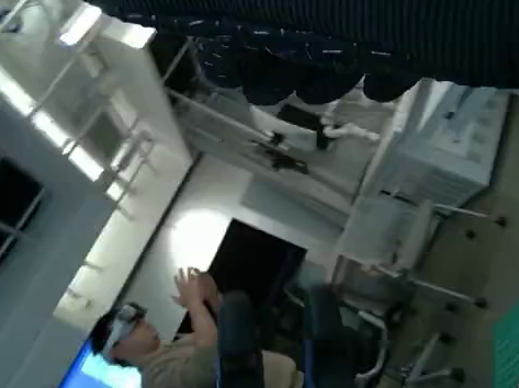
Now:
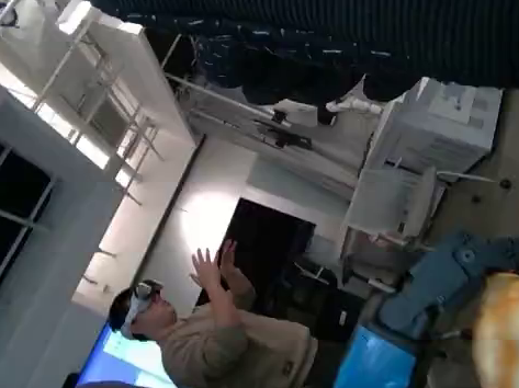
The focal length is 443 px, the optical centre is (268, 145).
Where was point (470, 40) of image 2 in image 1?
on the gripper
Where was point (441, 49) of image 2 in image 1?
on the gripper
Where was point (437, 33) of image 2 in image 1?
on the gripper
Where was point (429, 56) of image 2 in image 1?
on the gripper
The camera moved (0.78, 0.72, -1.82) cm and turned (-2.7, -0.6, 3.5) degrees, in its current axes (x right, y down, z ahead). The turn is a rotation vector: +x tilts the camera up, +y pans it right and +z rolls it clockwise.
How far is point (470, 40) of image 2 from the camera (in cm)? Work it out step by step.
In image 1: it moves with the camera, so can't triangulate
Estimated depth ≈ 9.4 cm
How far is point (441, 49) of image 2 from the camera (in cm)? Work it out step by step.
In image 1: it moves with the camera, so can't triangulate
Estimated depth ≈ 9.8 cm
